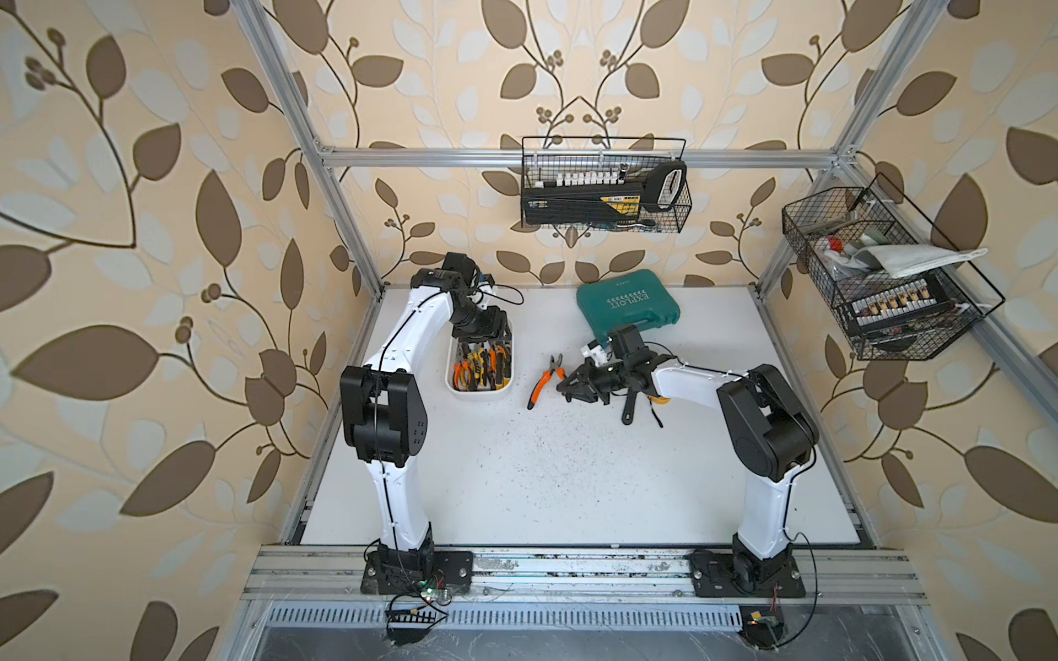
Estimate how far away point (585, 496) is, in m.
0.849
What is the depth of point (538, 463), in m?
0.892
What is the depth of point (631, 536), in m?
0.804
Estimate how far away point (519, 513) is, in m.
0.839
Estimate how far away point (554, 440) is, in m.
0.929
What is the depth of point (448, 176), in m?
0.992
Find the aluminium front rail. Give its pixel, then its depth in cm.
(275, 574), 76.6 cm
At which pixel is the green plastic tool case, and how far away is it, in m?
(636, 300), 1.133 m
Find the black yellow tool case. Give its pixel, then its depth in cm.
(544, 205), 84.7 cm
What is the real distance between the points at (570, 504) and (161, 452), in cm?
68.0
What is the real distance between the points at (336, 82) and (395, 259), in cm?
47.4
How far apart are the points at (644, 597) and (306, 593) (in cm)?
61.5
